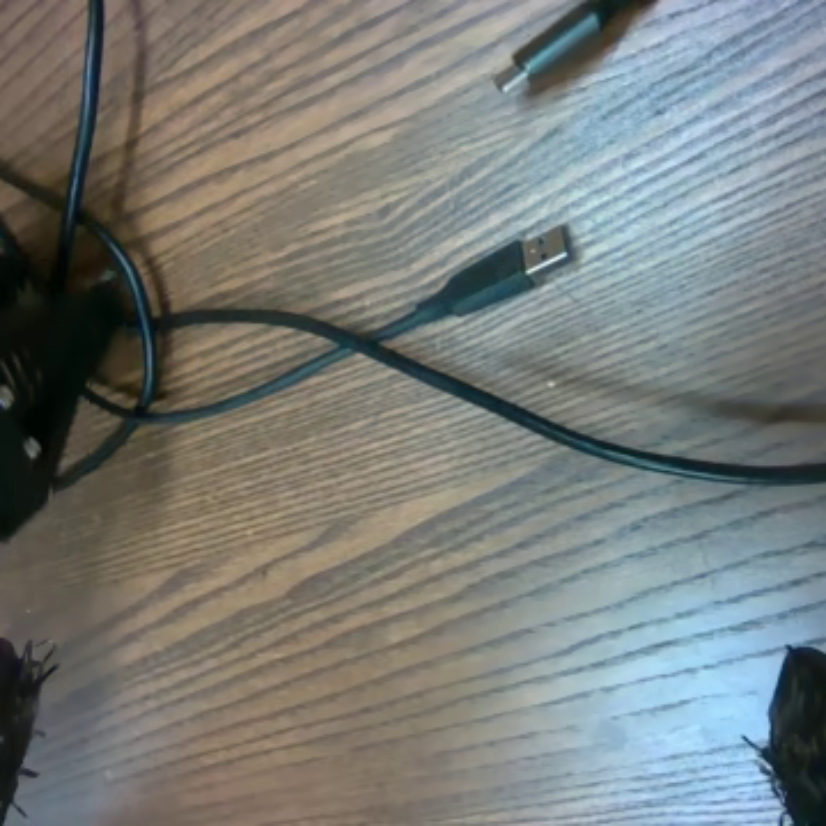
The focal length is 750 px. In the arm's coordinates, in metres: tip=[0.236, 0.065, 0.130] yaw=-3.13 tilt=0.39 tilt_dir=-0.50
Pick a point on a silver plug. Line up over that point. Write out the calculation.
Silver plug: pixel (540, 253)
Going straight down, the gripper lands at: (575, 421)
Error right in the image: about -0.013 m
Error up in the image: about 0.049 m
Image right, in the arm's axes = (cos(yaw), sin(yaw)) = (cos(-3.13), sin(-3.13)) = (-1.000, -0.012)
Image up, in the arm's axes = (-sin(yaw), cos(yaw)) = (0.012, -1.000)
Move = error right * image right + error up * image up = -0.013 * (-1.000, -0.012) + 0.049 * (0.012, -1.000) = (0.014, -0.049) m
Target = tip + move = (0.236, 0.065) + (0.014, -0.049) = (0.250, 0.016) m
Distance to move = sqrt(0.014^2 + (-0.049)^2) = 0.051 m
Lined up already (within 0.02 m)? 0.051 >= 0.02, so no
